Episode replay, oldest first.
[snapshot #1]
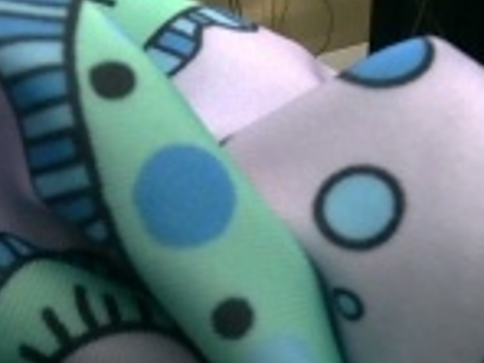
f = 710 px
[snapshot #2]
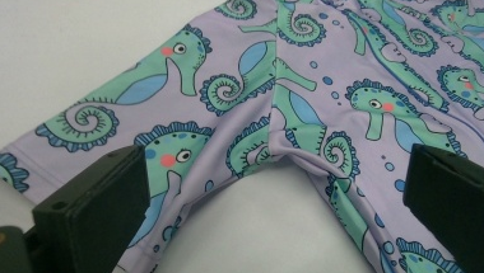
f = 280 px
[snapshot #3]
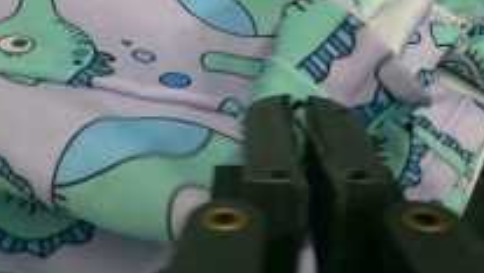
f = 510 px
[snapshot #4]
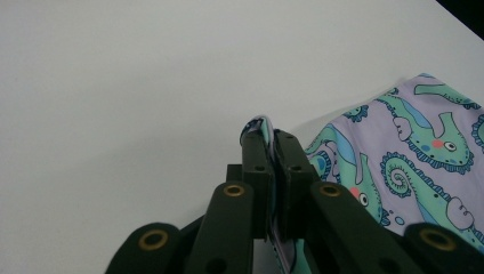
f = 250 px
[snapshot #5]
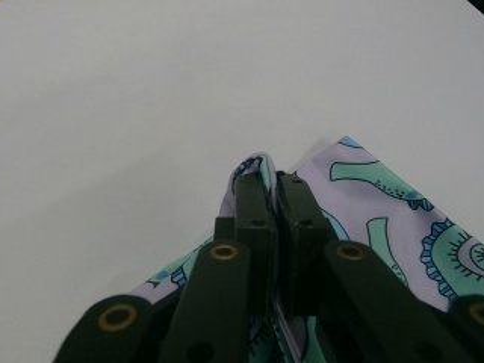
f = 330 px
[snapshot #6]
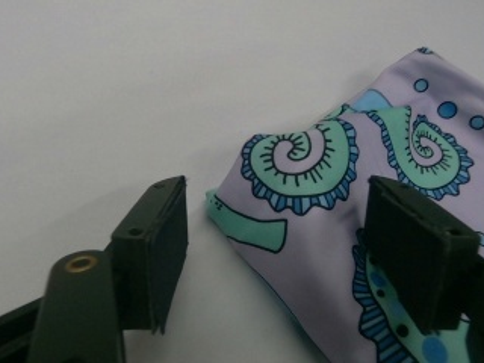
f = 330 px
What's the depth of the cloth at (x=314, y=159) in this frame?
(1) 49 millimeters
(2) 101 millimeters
2

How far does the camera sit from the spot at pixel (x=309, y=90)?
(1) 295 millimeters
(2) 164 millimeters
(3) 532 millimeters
2

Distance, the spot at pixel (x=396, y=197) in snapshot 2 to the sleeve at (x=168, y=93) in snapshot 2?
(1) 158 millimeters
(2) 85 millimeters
1

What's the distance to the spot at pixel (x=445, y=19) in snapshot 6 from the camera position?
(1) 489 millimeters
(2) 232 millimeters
2

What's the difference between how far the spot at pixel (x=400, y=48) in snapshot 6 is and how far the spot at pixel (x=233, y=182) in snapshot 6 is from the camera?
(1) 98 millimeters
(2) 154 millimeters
1

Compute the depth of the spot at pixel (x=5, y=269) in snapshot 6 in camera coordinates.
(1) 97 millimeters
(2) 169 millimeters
1

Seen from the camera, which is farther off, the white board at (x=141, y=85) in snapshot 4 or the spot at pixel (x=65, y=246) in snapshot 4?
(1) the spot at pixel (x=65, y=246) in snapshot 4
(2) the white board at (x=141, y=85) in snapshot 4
2

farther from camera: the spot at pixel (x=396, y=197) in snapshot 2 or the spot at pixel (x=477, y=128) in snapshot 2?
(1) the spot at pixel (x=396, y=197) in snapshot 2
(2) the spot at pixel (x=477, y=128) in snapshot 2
2

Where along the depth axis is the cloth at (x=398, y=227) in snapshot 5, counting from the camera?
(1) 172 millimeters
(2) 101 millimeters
1

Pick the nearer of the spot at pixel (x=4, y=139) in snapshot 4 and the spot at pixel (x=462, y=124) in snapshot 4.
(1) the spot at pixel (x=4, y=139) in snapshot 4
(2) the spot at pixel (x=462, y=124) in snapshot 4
1

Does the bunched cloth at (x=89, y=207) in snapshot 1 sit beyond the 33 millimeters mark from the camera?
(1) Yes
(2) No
1

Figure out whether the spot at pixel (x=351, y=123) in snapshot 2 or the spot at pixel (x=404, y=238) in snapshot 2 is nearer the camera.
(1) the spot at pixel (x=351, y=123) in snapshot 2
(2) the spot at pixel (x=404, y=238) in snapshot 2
2

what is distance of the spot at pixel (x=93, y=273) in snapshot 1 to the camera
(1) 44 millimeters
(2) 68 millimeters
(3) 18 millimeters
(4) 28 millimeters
2

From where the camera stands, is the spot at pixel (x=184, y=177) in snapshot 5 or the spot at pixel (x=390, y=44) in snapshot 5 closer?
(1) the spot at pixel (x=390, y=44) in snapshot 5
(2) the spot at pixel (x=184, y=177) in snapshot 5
2

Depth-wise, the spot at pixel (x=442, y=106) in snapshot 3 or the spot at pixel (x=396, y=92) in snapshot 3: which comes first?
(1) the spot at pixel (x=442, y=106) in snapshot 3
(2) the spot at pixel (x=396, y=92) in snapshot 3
2

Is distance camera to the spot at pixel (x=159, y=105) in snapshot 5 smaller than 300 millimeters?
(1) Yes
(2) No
1

